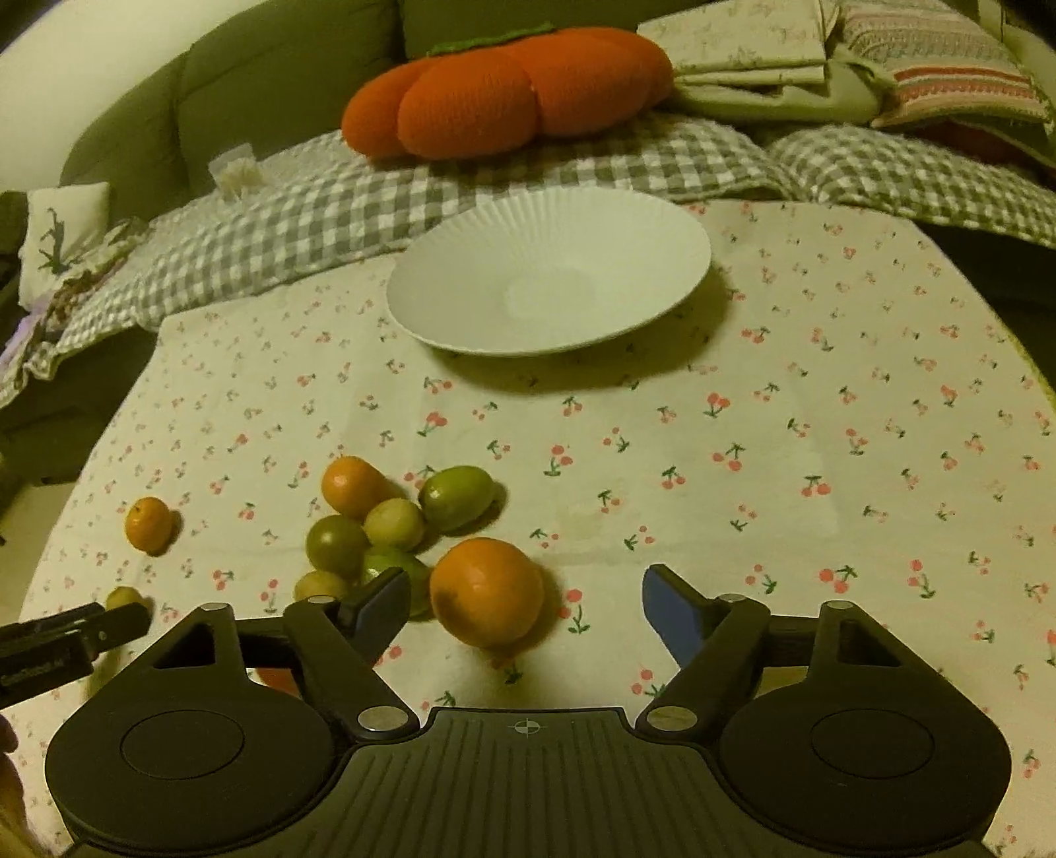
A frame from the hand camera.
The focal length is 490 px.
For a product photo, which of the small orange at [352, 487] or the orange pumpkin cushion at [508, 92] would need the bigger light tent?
the orange pumpkin cushion

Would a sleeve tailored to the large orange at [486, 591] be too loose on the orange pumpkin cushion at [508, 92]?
no

